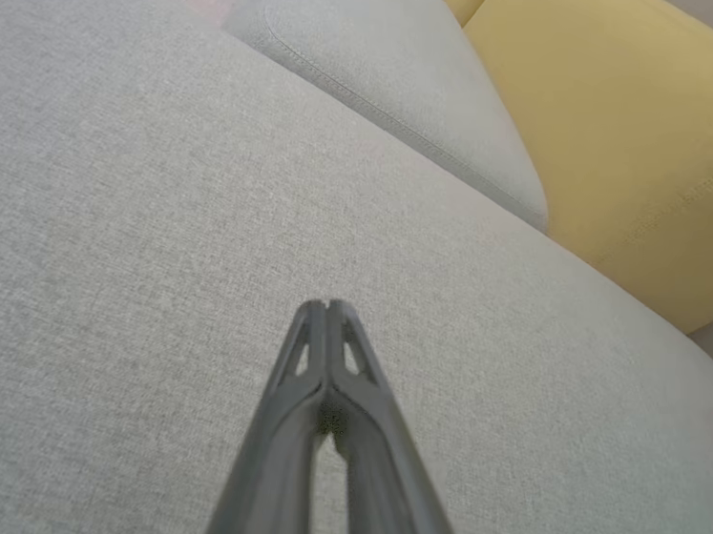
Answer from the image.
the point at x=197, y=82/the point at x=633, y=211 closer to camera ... The point at x=197, y=82
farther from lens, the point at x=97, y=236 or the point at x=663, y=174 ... The point at x=663, y=174
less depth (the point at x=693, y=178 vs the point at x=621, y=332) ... The point at x=621, y=332
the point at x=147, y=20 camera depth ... 32 cm
